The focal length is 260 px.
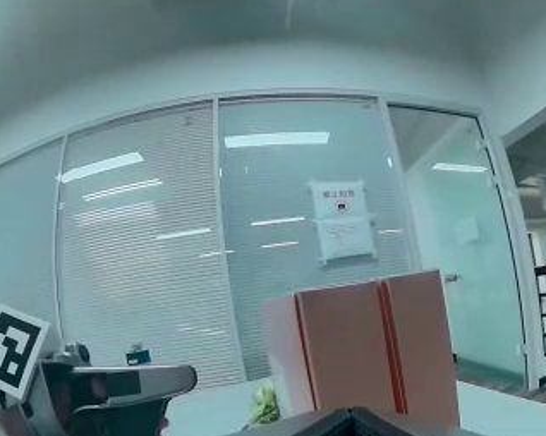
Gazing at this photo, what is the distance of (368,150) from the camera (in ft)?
5.43

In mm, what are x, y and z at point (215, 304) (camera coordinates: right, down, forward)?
(-324, 453, 1381)

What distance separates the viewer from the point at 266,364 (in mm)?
1278

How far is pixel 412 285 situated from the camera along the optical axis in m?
0.17

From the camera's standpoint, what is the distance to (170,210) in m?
1.56

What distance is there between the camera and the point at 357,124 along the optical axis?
1.72 m

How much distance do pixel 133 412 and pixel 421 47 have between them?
280.5cm

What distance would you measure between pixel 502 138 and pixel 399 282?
2.48m

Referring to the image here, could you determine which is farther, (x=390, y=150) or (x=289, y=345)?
(x=390, y=150)

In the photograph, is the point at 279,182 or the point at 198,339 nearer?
the point at 198,339

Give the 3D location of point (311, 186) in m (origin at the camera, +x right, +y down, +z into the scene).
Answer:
(0.225, -0.194, 1.579)

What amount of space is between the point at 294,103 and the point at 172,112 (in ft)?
2.63

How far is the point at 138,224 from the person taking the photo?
154.6 centimetres

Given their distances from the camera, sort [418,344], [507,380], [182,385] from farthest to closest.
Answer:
1. [507,380]
2. [182,385]
3. [418,344]

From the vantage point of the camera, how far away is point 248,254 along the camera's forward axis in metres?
1.47

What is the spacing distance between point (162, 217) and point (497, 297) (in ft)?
8.34

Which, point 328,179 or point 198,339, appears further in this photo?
point 328,179

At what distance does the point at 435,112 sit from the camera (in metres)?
1.82

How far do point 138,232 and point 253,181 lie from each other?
2.387 feet

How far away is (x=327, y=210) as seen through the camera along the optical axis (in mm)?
1522

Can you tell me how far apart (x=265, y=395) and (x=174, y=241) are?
1.08 metres

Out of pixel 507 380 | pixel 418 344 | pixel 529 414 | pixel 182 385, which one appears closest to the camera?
pixel 418 344

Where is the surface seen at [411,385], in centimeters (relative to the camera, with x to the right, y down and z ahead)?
(9.8, 12.2, 14.5)
